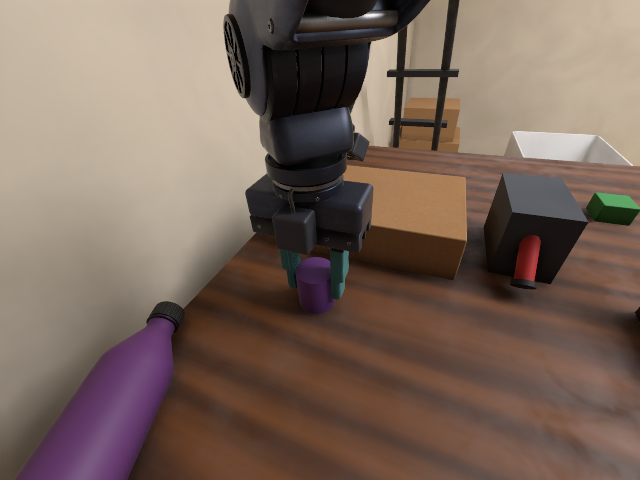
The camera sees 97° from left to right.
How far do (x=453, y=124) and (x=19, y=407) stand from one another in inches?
99.90

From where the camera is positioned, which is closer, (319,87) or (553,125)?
(319,87)

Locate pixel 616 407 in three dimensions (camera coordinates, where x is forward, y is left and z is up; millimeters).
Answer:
(244, -253, -143)

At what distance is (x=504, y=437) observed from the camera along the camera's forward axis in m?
0.231

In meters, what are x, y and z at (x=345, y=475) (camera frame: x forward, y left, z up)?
(0.217, -0.019, -0.178)

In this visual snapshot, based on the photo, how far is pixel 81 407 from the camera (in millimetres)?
218

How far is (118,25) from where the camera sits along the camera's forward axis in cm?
35.3

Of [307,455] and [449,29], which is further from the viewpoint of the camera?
[449,29]

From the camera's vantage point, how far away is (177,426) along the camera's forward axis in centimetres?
25.0

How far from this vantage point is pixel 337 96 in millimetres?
195

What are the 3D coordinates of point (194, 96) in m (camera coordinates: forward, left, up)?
(0.478, 0.210, 0.240)

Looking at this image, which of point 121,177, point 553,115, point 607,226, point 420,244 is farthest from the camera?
point 553,115

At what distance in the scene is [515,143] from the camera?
6.854ft

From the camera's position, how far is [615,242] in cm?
41.4

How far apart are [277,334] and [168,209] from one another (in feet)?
0.973

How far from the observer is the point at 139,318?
0.457 m

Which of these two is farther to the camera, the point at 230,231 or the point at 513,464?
the point at 230,231

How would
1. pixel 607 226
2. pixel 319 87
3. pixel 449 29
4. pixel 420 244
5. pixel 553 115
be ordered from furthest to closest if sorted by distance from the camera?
pixel 553 115
pixel 449 29
pixel 607 226
pixel 420 244
pixel 319 87

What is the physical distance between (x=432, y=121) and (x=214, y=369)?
1.611 meters

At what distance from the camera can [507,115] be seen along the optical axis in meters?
2.712

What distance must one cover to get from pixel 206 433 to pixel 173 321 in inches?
4.86

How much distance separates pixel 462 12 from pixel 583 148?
1484 millimetres

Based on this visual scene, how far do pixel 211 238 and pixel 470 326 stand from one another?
47.9cm
